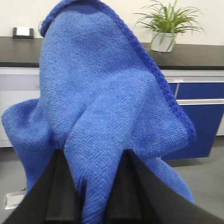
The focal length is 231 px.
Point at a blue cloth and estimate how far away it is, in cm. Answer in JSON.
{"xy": [102, 107], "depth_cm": 11.4}
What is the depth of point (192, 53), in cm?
167.4
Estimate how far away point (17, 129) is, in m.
0.127
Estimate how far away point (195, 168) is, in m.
1.737
